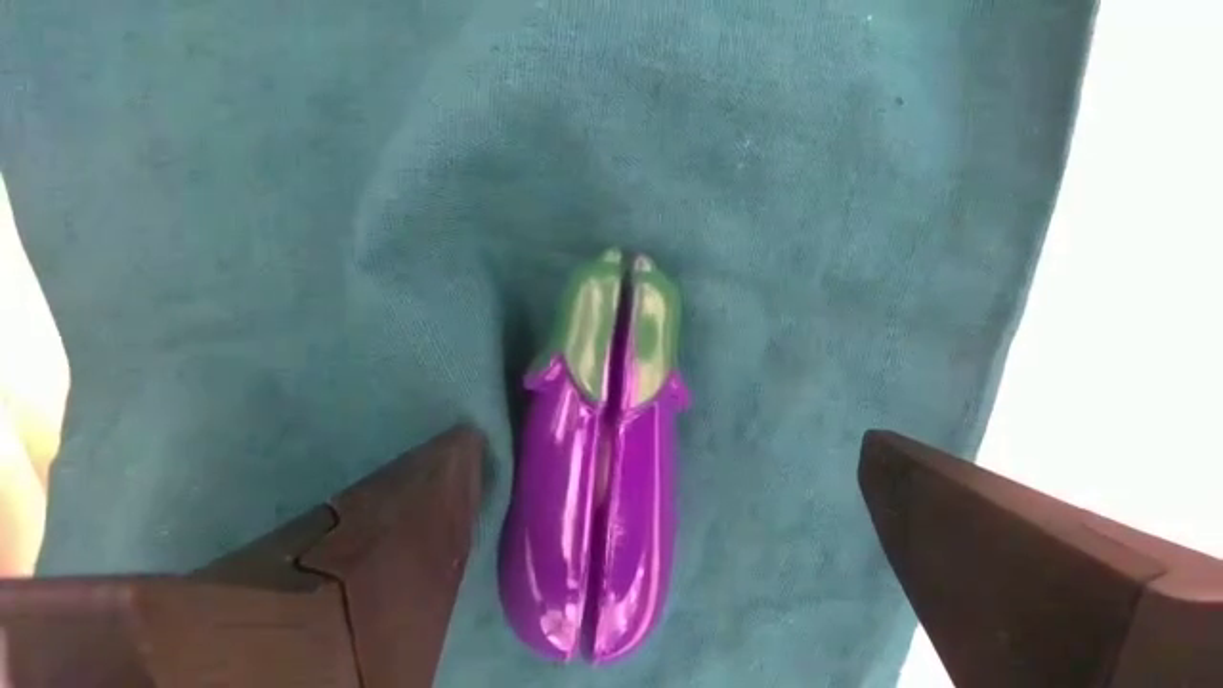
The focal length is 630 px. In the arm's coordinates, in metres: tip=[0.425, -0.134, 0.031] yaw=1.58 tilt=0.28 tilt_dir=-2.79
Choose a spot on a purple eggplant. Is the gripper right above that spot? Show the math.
Purple eggplant: at (597, 469)
Where the gripper would land: (666, 456)
Offset right in the picture ≈ -0.012 m
Offset up in the picture ≈ -0.001 m
Picture right, in the arm's axes = (cos(yaw), sin(yaw)) = (cos(1.58), sin(1.58)) = (-0.009, 1.000)
Picture up, in the arm's axes = (-sin(yaw), cos(yaw)) = (-1.000, -0.009)
Move = offset right × picture right + offset up × picture up = -0.012 × (-0.009, 1.000) + (-0.001) × (-1.000, -0.009) = (0.001, -0.012) m
Target = tip + move = (0.425, -0.134) + (0.001, -0.012) = (0.426, -0.146) m
Length of the move = √(0.001² + (-0.012)²) = 0.012 m
Lined up (within 0.02 m)? 0.012 < 0.02, so yes
